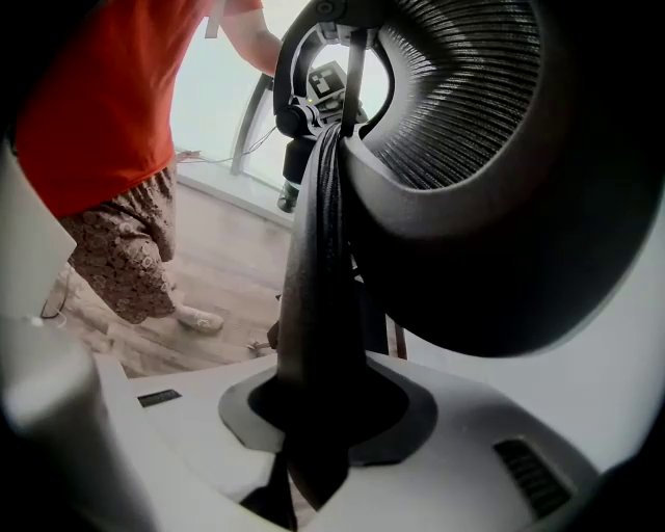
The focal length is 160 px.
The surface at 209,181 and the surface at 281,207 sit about 26in from each other.
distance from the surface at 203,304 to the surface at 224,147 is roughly 50in
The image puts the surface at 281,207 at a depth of 51in.
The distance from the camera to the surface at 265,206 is 48in.
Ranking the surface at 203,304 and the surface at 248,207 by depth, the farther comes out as the surface at 248,207.
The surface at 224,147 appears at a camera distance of 39in.
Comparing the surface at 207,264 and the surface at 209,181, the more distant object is the surface at 209,181.
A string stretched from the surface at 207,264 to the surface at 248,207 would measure 24in.
